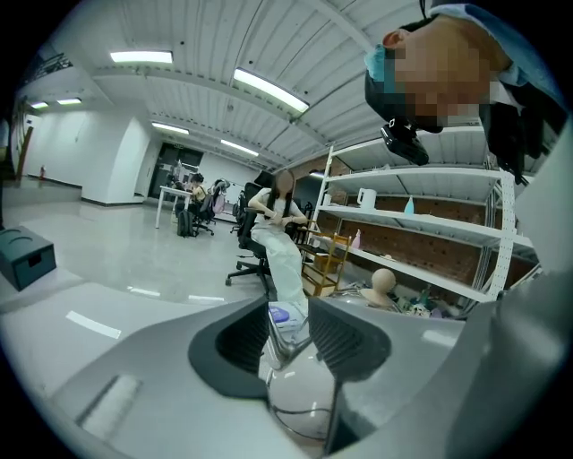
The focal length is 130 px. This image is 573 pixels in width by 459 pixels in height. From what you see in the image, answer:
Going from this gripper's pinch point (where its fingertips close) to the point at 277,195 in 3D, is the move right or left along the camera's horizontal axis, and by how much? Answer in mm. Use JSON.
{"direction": "left", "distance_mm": 105}

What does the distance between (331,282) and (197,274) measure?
135.8 centimetres

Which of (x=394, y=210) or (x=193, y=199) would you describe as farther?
(x=193, y=199)

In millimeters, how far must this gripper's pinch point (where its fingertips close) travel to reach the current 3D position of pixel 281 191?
1242

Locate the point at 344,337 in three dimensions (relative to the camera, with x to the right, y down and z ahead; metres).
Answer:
(0.040, 0.076, 0.077)

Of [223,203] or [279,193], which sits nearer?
[279,193]

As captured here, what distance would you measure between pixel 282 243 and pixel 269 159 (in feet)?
13.630

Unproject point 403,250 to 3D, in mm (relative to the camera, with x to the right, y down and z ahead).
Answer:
(1371, 241, 1310)

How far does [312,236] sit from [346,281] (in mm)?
760

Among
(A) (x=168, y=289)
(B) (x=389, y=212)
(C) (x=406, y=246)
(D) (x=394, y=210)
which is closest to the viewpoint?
(A) (x=168, y=289)

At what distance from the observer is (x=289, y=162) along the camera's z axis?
4420 millimetres

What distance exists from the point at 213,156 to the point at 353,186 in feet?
15.034

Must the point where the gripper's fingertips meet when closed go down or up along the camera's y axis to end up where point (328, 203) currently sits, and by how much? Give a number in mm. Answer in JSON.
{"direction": "up", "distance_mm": 405}

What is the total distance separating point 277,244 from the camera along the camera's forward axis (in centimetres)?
103.7

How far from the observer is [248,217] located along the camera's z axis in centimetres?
120.0

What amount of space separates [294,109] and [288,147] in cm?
151.9

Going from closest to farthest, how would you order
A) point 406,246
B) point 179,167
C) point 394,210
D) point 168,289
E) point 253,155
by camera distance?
1. point 168,289
2. point 406,246
3. point 394,210
4. point 179,167
5. point 253,155

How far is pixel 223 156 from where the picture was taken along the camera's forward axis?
13.264ft

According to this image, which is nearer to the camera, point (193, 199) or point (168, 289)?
point (168, 289)

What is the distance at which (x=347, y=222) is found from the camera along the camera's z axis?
2079mm

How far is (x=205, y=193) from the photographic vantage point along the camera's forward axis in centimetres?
231.6

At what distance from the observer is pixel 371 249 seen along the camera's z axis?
65.83 inches

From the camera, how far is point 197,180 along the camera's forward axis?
2.171 metres

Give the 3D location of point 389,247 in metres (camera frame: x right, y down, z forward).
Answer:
(1.276, 0.222, 1.467)

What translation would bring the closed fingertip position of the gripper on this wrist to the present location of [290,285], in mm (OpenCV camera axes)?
(11, 346, 825)

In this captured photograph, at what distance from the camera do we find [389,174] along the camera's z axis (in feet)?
3.465

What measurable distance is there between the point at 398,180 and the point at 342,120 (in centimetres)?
182.6
